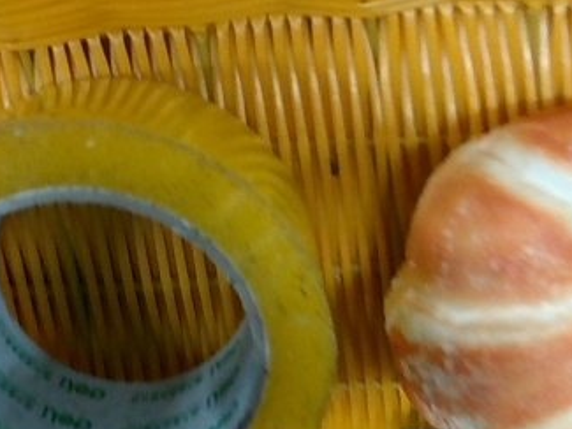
- croissant position in the image: (544, 282)
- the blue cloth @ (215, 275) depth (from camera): blue cloth not found
- depth at the point at (490, 213): 6.1 inches
- est. distance the point at (224, 102) to the point at (358, 322): 2.9 inches
